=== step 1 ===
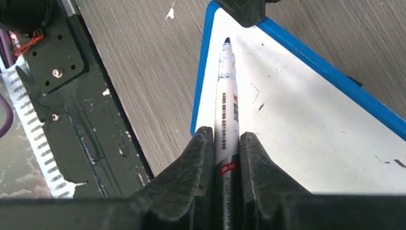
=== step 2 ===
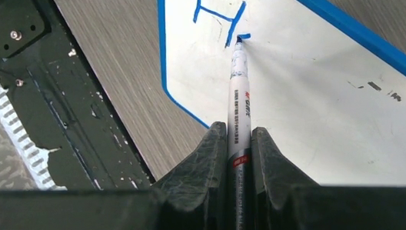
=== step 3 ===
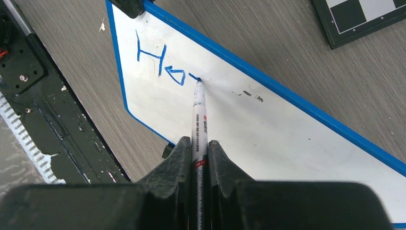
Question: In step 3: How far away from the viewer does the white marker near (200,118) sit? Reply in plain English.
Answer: From where the picture was taken, the white marker near (200,118) is about 6.0 inches away.

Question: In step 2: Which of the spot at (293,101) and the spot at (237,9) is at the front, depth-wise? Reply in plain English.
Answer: Looking at the spot at (293,101) and the spot at (237,9), what sits nearer the lens is the spot at (237,9).

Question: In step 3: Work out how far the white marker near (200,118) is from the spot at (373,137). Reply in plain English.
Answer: The distance from the white marker near (200,118) to the spot at (373,137) is 11.7 inches.

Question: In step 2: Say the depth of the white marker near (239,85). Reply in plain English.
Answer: The depth of the white marker near (239,85) is 6.1 inches.

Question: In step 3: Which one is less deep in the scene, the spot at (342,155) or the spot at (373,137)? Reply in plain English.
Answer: Looking at the spot at (342,155) and the spot at (373,137), the camera sits closer to the spot at (342,155).

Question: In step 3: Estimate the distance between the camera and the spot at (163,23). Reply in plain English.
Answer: The estimated depth of the spot at (163,23) from the camera is 6.4 inches.

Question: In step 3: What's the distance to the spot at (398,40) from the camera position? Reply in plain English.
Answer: The depth of the spot at (398,40) is 12.1 inches.

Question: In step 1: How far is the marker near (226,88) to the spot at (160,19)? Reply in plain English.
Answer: The vector from the marker near (226,88) to the spot at (160,19) has a length of 10.3 inches.

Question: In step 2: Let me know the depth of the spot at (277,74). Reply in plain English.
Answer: Judging by eye, the spot at (277,74) is 7.4 inches from the camera.

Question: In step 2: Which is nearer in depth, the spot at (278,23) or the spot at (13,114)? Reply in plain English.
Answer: Between the spot at (278,23) and the spot at (13,114), the one that comes first in depth is the spot at (278,23).

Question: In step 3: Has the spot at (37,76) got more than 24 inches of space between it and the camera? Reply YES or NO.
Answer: NO

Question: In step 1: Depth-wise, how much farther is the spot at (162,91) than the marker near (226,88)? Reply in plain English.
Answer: The extra depth of the spot at (162,91) over the marker near (226,88) is 9.5 inches.

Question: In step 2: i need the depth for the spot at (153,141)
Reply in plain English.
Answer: The z-distance from the camera to the spot at (153,141) is 14.6 inches.

